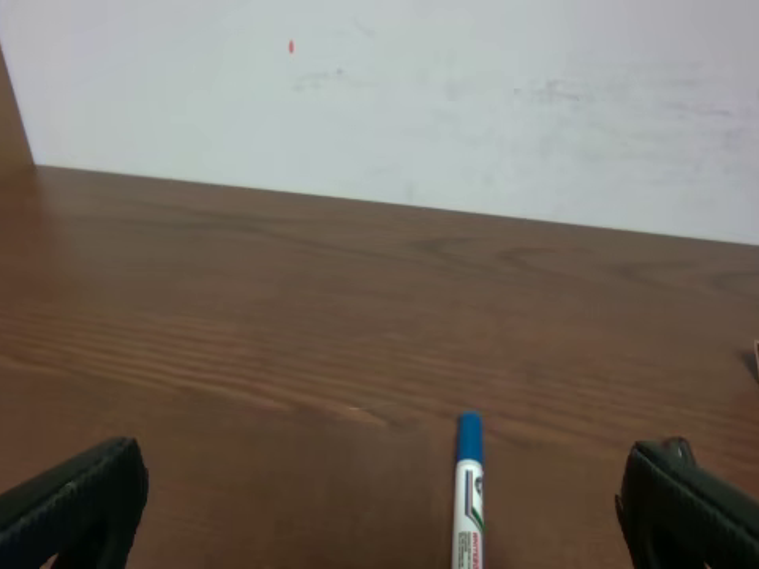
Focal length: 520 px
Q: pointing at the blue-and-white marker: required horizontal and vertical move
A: Right: 1.7 in, down: 5.6 in.
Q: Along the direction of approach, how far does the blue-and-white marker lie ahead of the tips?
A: 4.1 in.
